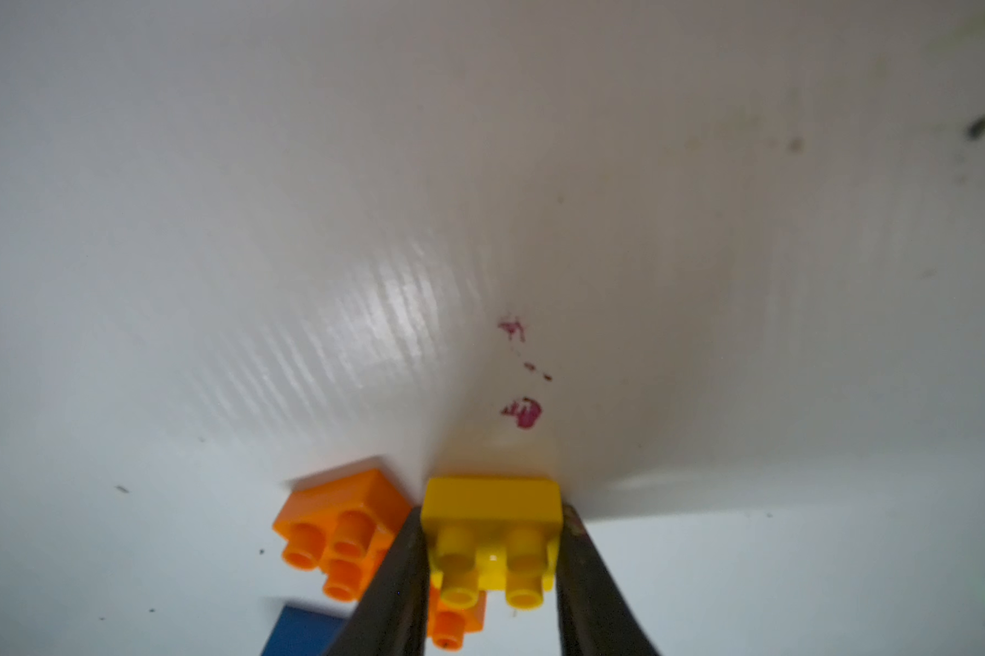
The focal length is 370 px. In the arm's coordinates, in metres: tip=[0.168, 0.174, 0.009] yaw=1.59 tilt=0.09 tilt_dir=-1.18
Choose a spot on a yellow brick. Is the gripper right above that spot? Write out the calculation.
Yellow brick: pixel (492, 498)
Going straight down, the gripper lands at: (490, 533)
Gap right in the image: about 0.000 m
Gap up in the image: about 0.013 m
Image right, in the arm's axes = (cos(yaw), sin(yaw)) = (cos(1.59), sin(1.59)) = (-0.019, 1.000)
Image up, in the arm's axes = (-sin(yaw), cos(yaw)) = (-1.000, -0.019)
Move = gap right * image right + gap up * image up = 0.000 * (-0.019, 1.000) + 0.013 * (-1.000, -0.019) = (-0.013, 0.000) m
Goal = tip + move = (0.168, 0.174) + (-0.013, 0.000) = (0.155, 0.174) m
Length of the move = sqrt((-0.013)^2 + 0.000^2) = 0.013 m
Lined up (within 0.02 m)? 0.013 < 0.02, so yes
